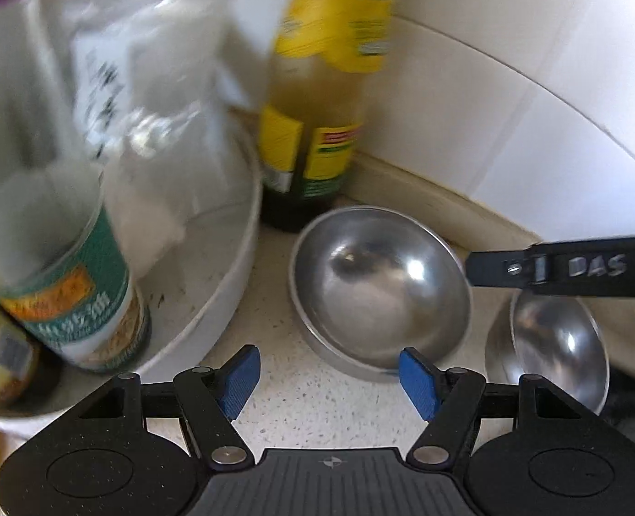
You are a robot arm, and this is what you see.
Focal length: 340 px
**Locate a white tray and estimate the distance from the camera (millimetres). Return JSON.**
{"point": [241, 277], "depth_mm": 173}

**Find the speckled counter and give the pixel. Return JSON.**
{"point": [328, 405]}

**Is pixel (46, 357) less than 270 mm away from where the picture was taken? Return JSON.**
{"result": true}

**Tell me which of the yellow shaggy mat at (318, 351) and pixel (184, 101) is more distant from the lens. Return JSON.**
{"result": null}

